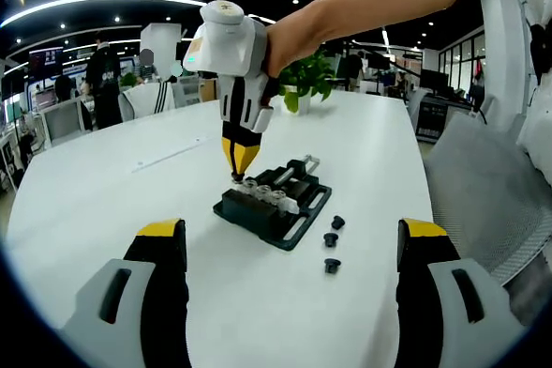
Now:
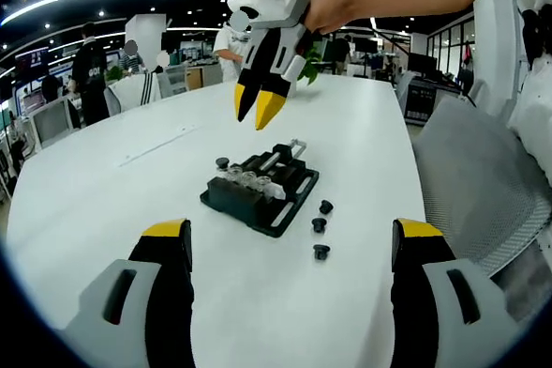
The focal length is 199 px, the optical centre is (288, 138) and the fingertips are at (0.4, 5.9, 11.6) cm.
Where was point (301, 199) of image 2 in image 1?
[313, 214]
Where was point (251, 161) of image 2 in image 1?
[265, 175]
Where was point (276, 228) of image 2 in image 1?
[289, 241]
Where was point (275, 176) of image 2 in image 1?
[288, 191]
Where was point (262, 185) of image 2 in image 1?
[277, 199]
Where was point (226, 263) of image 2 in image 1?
[237, 273]
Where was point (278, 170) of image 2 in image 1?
[292, 185]
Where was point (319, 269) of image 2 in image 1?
[329, 282]
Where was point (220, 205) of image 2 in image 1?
[234, 216]
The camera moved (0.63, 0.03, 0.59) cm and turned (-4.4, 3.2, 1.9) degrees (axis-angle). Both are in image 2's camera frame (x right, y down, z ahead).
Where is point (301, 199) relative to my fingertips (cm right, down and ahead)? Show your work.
Same point in image 1: (313, 214)
Lens distortion: small
Corrected for the turn = (313, 214) rotated by (4.4, -3.2, -1.9) degrees = (303, 196)
Shift in y = 196 - 199 = -3 px, too small to triangulate
Estimated depth: about 27.3 cm
Right of the camera: about 1.9 cm
Down from the camera: about 8.7 cm
From the fingertips = (right, down, depth) - fingertips = (1.9, 8.7, 27.3) - (0.4, 5.9, 11.6) = (1.5, 2.8, 15.7) cm
Between the fingers? no
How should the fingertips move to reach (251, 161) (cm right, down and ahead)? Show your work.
Same point in image 1: (265, 175)
Lens distortion: small
Corrected for the turn = (265, 175) rotated by (4.4, -3.2, -1.9) degrees = (255, 161)
Shift in x = 255 - 251 = 4 px, too small to triangulate
Estimated depth: about 36.4 cm
Right of the camera = (x - centre x) * depth / focal length = (251 - 288) * 36.4 / 199 = -6.8 cm
Down from the camera = (y - centre y) * depth / focal length = (161 - 138) * 36.4 / 199 = 4.2 cm
From the fingertips = (right, down, depth) - fingertips = (-6.8, 4.2, 36.4) - (0.4, 5.9, 11.6) = (-7.2, -1.7, 24.8) cm
Between the fingers? no
